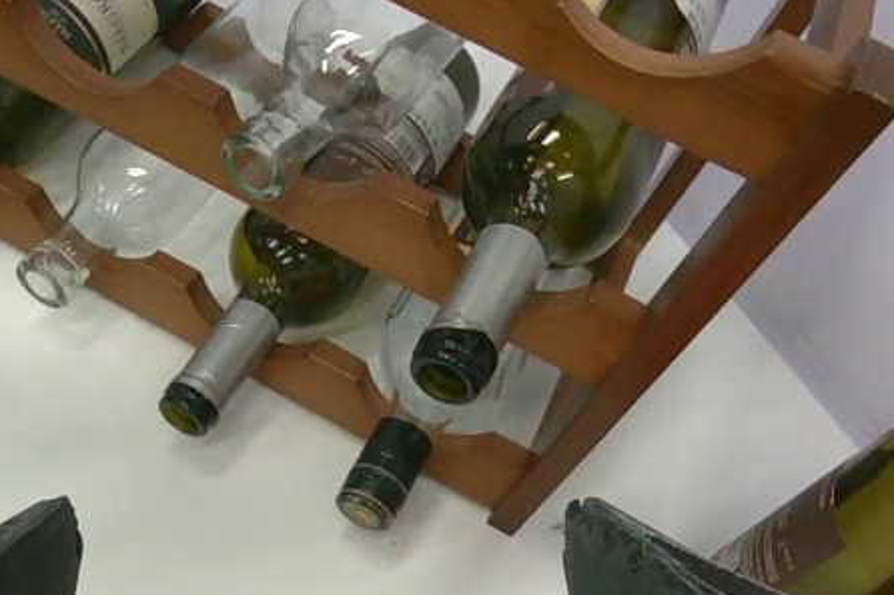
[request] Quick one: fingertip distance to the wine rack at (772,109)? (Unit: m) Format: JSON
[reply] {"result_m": 0.194}
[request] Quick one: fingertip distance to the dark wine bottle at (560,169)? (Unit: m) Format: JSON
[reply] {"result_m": 0.236}
